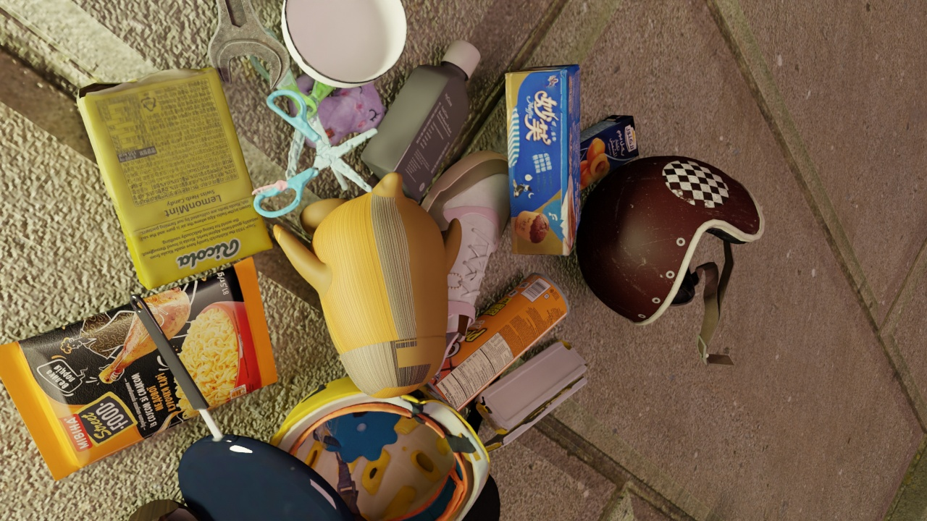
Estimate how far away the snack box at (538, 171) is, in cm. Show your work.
Opposite edges: (544, 67), (543, 255)
Physical size parallel to the image plane: about 22.4 cm
Apparent size = sqrt((544 - 543)^2 + (255 - 67)^2) = 188 px
Focal length: about 660 px
Distance from the camera = focal length * physical size / apparent size = 660 * 22.4 / 188 = 78.6 cm
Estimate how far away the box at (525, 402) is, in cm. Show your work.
Opposite edges: (484, 444), (587, 367)
Physical size parallel to the image plane: about 17.6 cm
Apparent size = sqrt((587 - 484)^2 + (444 - 367)^2) = 129 px
Distance from the camera = focal length * physical size / apparent size = 660 * 17.6 / 129 = 90.0 cm
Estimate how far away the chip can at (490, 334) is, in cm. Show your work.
Opposite edges: (435, 394), (557, 285)
Physical size parallel to the image plane: about 20.9 cm
Apparent size = sqrt((557 - 435)^2 + (394 - 285)^2) = 164 px
Distance from the camera = focal length * physical size / apparent size = 660 * 20.9 / 164 = 84.1 cm
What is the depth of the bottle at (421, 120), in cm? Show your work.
Opposite edges: (463, 40), (381, 178)
Physical size parallel to the image plane: about 17.5 cm
Apparent size = sqrt((463 - 381)^2 + (178 - 40)^2) = 161 px
Distance from the camera = focal length * physical size / apparent size = 660 * 17.5 / 161 = 71.7 cm
